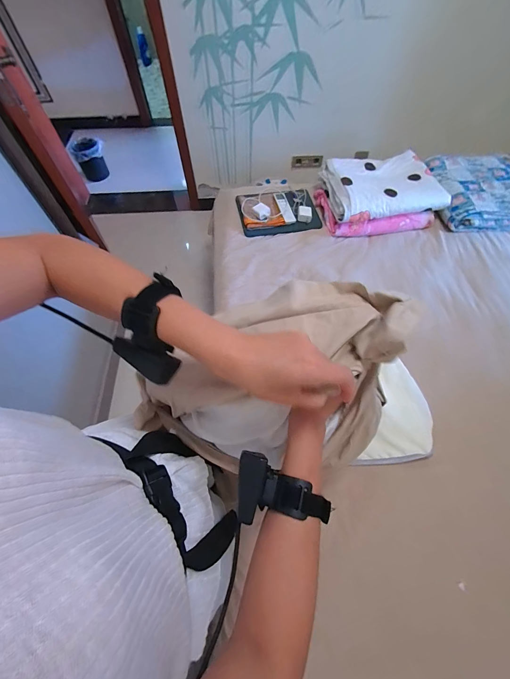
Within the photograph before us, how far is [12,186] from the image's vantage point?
83.2 cm

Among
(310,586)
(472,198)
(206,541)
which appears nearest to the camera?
(310,586)

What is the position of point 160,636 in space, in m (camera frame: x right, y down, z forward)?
(-0.071, 0.226, 0.214)

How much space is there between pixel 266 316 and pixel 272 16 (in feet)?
5.498

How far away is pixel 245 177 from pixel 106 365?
149.0 centimetres

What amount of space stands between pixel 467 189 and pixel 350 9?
3.143 ft

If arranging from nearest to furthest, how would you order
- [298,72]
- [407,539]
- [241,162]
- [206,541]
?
[206,541] < [407,539] < [298,72] < [241,162]

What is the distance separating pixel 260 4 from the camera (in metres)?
1.217

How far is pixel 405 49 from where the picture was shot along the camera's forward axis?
4.729 ft

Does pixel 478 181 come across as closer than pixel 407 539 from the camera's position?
No

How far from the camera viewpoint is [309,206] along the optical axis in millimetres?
1222

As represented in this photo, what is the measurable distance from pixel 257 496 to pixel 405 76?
7.108ft

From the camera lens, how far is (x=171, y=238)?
198.8 centimetres

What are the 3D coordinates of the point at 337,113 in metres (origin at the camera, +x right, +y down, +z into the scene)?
(0.467, -1.279, 1.595)

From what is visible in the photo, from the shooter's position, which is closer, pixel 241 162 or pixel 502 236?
pixel 502 236

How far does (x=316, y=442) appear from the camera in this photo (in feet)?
1.050

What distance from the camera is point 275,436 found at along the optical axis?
34.3cm

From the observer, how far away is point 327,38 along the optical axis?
1.326m

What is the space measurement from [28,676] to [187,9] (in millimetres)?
1969

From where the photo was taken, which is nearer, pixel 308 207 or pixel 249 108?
pixel 308 207

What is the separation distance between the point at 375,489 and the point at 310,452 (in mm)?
572

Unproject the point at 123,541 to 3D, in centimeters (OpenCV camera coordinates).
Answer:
(-10.2, 15.7, 21.9)

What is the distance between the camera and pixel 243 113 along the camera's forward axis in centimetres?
158.2
